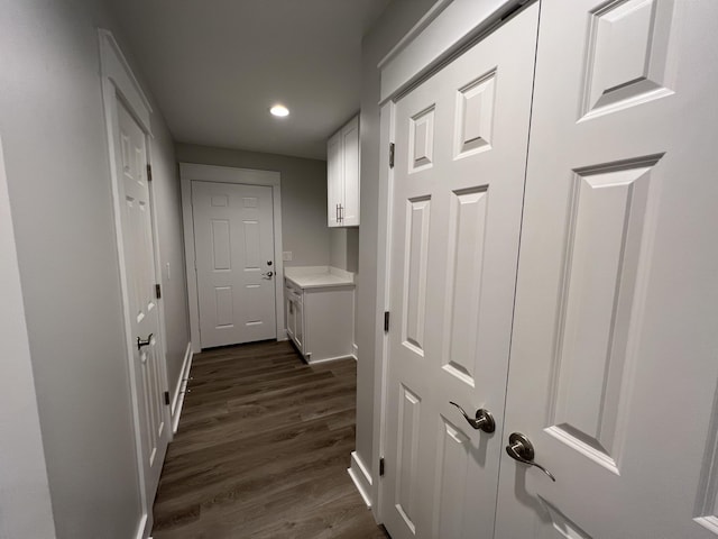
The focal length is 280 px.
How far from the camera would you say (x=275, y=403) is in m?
2.39

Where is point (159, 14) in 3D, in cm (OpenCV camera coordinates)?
(-90, -115, 127)

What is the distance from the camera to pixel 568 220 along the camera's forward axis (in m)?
0.60

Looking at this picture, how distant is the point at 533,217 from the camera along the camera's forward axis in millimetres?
665

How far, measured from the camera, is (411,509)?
118cm

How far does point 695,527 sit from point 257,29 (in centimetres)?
209

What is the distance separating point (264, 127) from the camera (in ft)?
8.53

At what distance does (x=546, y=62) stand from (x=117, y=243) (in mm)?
1493

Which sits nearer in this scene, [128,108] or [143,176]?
[128,108]

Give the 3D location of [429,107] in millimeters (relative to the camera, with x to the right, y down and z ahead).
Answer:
(242, -560, 971)

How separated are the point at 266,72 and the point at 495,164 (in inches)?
64.4

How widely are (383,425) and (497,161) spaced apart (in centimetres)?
123

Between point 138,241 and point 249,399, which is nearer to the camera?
point 138,241

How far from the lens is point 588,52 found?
0.55 metres

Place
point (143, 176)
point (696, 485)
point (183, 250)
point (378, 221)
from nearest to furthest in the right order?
1. point (696, 485)
2. point (378, 221)
3. point (143, 176)
4. point (183, 250)

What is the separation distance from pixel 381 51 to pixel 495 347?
4.30 ft

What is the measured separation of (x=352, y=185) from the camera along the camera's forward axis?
8.05ft

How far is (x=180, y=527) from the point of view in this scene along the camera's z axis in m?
1.38

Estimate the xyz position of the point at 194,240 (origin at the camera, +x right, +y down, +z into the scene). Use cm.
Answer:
(-189, -33, 323)

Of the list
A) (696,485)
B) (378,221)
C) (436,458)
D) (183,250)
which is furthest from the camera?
(183,250)

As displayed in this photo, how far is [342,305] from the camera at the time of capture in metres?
3.19

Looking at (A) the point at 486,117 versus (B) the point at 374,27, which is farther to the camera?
(B) the point at 374,27

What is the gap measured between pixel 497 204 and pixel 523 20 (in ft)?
1.40
